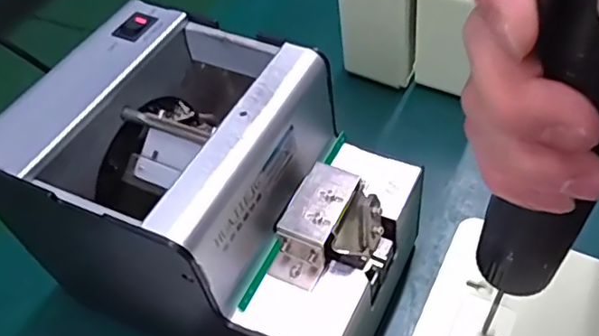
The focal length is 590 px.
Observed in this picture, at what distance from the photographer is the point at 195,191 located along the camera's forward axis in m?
0.249

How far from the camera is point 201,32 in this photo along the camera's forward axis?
1.066 ft

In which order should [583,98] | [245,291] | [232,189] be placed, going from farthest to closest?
[245,291] > [232,189] > [583,98]

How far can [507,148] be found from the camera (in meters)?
0.165

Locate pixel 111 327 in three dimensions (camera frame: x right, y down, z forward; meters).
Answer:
(-0.113, 0.098, 0.379)

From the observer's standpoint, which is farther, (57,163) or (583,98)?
(57,163)

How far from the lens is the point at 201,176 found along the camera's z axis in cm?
25.3

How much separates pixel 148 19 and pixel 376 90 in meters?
0.213

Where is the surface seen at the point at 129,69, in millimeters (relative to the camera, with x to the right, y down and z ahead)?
(-83, -50, 306)

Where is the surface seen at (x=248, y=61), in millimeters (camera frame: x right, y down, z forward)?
(-27, -58, 324)

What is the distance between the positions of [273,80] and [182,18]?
0.074 m

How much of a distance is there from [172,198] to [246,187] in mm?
33

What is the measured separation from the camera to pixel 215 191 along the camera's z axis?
25.2 centimetres

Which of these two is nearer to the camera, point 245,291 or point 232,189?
point 232,189

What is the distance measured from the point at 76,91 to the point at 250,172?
0.097 metres

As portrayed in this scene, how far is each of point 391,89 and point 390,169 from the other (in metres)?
0.163

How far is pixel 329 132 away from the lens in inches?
13.44

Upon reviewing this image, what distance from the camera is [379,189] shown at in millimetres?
321

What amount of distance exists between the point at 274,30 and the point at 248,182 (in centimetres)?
43.3

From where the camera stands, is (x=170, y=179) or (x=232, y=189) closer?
(x=232, y=189)

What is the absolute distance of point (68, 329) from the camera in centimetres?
38.0

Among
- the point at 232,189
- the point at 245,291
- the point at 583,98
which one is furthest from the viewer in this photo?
the point at 245,291

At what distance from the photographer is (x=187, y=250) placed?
0.781 feet
